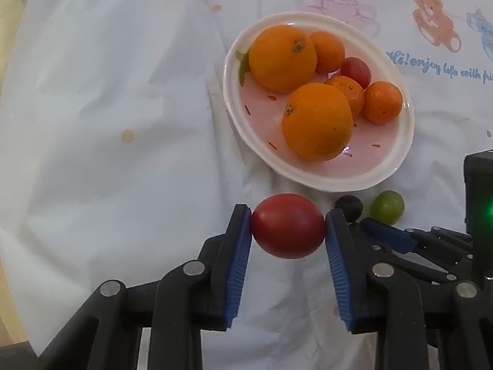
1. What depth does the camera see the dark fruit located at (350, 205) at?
roughly 23.8 cm
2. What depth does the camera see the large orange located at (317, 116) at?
roughly 21.2 cm
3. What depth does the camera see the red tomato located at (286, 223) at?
roughly 10.7 cm
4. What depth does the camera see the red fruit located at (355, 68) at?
roughly 28.5 cm
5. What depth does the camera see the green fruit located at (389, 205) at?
roughly 24.0 cm
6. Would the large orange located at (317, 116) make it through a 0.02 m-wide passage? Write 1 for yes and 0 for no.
0
